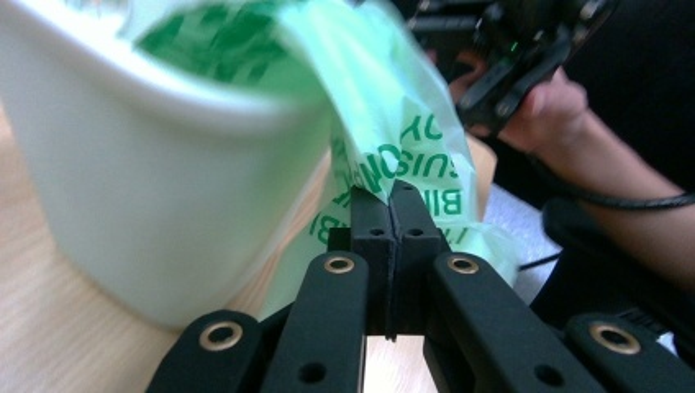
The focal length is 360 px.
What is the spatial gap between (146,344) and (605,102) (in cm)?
128.1

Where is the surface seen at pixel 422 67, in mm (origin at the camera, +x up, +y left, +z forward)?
(53, -32, 146)

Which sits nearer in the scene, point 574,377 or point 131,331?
point 574,377

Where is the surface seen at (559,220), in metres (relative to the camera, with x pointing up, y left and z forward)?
(-0.028, -0.248, 0.409)

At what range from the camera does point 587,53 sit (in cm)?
100.6

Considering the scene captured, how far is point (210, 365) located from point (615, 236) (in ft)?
1.400

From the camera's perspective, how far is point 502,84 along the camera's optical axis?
0.227 meters

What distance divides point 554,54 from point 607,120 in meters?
1.081

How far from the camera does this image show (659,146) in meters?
1.054

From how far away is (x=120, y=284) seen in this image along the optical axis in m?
0.168

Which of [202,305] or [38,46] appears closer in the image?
[38,46]

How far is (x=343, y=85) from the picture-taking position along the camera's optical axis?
4.60 inches

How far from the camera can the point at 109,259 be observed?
0.518 feet

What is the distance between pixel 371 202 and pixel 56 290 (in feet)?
0.588

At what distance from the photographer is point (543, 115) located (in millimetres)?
264

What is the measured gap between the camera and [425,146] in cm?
13.6

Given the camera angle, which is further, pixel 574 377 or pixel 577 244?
pixel 577 244
